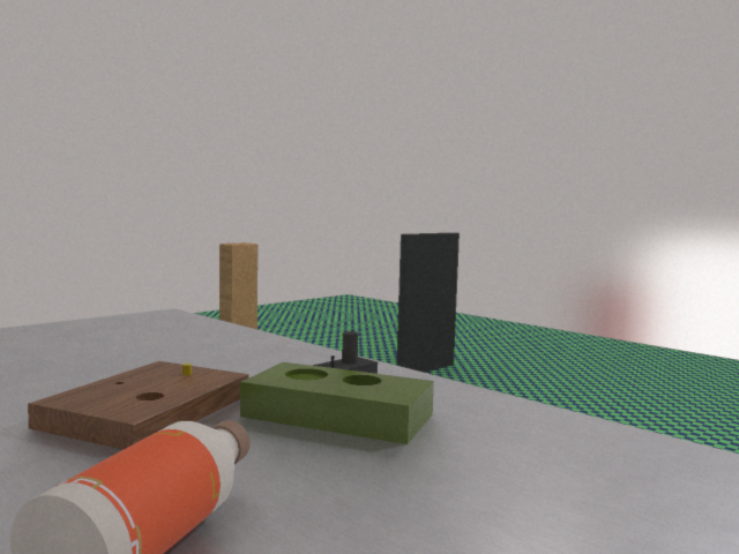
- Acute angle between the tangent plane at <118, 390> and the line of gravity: 89 deg
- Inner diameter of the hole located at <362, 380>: 3.7 centimetres
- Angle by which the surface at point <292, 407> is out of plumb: 0 deg
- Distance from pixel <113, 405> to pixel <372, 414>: 22.1 centimetres
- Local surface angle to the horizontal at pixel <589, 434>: 0 deg
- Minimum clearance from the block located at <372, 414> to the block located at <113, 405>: 2.7 centimetres
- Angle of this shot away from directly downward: 83 deg
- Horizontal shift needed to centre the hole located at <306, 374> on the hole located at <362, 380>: 5.6 centimetres
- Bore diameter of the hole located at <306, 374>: 4.2 centimetres
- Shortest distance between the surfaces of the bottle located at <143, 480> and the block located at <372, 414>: 12.1 centimetres
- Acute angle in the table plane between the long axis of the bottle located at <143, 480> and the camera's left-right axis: 72 deg
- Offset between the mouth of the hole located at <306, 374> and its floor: 0.5 centimetres
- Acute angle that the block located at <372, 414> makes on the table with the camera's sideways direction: 20 deg
